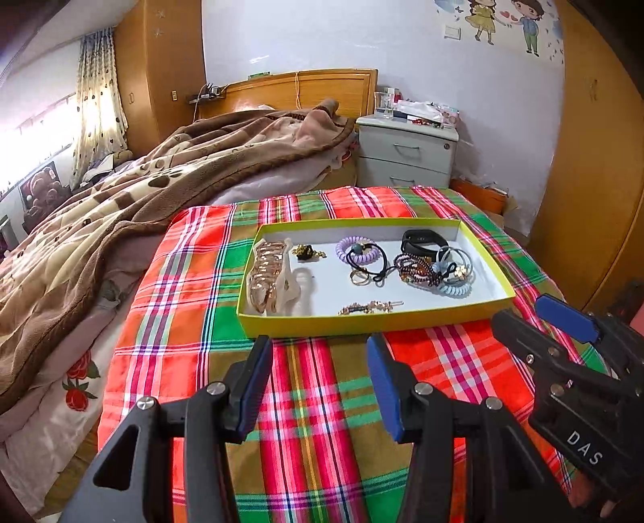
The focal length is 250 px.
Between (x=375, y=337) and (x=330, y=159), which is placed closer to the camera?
(x=375, y=337)

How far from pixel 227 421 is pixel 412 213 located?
0.389 metres

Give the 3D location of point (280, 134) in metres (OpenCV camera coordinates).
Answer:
(-0.170, -0.641, 0.975)

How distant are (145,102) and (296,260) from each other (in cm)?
206.7

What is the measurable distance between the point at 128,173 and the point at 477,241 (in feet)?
4.157

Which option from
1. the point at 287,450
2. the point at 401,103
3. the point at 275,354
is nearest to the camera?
the point at 287,450

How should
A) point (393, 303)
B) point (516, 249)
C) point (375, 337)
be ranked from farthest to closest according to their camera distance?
point (516, 249), point (393, 303), point (375, 337)

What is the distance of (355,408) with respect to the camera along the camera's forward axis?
0.169 meters

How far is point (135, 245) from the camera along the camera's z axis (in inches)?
15.76

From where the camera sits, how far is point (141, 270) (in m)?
0.425

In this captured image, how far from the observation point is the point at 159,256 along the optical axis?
317 millimetres

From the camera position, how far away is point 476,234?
0.334m

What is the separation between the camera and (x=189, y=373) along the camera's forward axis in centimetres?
18.8

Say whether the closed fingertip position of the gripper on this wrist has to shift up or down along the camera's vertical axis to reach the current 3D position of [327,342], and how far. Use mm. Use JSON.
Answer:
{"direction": "down", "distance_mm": 23}

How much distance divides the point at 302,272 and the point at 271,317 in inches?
3.74

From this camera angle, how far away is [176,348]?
206mm

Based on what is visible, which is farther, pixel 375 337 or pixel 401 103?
pixel 401 103

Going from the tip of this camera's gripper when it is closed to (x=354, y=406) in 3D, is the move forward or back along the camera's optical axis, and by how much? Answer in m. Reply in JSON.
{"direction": "forward", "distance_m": 0.040}

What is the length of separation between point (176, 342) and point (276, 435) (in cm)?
13.6

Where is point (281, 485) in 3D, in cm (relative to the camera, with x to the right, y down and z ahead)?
(-2.5, 14.4, 12.4)

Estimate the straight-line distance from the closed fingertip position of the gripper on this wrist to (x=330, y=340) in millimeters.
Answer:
86

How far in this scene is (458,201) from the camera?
1.388 feet

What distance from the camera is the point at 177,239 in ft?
1.155

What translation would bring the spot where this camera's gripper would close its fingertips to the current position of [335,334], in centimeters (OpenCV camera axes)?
(1.5, 1.5, 8.2)

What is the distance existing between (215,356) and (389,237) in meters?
0.253

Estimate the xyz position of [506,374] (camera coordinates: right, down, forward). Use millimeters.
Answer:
(180, 93, 172)

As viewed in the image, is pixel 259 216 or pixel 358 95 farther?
pixel 358 95
